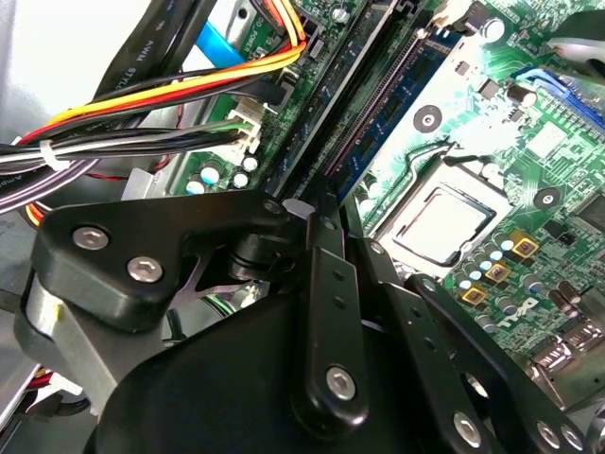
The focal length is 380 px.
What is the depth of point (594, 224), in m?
0.184
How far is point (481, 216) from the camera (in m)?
0.176
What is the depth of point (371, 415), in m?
0.071
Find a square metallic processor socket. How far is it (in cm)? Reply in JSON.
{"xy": [452, 208], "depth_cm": 17.4}
